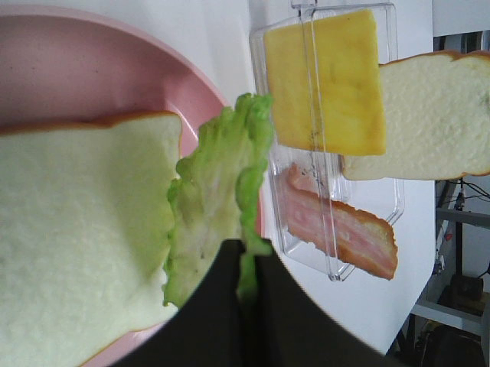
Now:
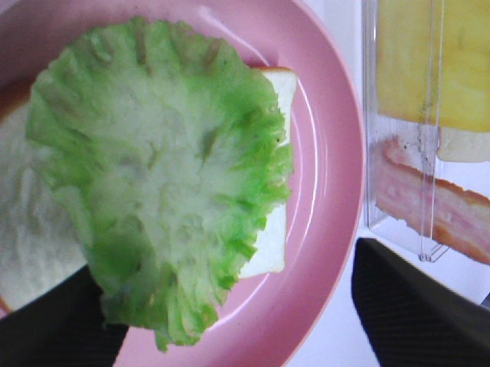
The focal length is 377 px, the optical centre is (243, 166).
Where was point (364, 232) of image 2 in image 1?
[280, 257]
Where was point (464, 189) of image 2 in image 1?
[356, 209]
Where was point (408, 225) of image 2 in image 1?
[317, 248]
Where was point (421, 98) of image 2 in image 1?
[309, 127]
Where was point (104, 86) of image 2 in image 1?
out of view
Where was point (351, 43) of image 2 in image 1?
[242, 80]
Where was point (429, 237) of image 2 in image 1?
[335, 257]
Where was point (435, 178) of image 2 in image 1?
[331, 200]
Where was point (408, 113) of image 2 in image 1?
[301, 142]
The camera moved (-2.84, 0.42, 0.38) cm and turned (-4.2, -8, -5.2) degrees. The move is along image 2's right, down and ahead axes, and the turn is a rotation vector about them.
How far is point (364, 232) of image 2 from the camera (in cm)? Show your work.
Match in image 1: (280, 257)
Lens distortion: small
Corrected for the turn = (280, 257) rotated by (4.2, 8, 5.2) degrees = (326, 235)
Disparity in x = 326 − 364 = -38 px
Pixels from centre = 326 − 243 = 83 px
Depth = (focal length × move right − pixels from centre × move ahead) / disparity = (377 × (-2.84) − 83 × 0.38) / (-38) = (-1070.68 − 31.54) / (-38) = -1102.22 / (-38) = 29.0 cm
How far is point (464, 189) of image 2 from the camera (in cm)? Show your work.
Match in image 1: (356, 209)
Lens distortion: small
Corrected for the turn = (356, 209) rotated by (4.2, 8, 5.2) degrees = (412, 196)
Disparity in x = 412 − 464 = -52 px
Pixels from centre = 412 − 243 = 169 px
Depth = (focal length × move right − pixels from centre × move ahead) / disparity = (377 × (-2.84) − 169 × 0.38) / (-52) = (-1070.68 − 64.22) / (-52) = -1134.9 / (-52) = 21.8 cm
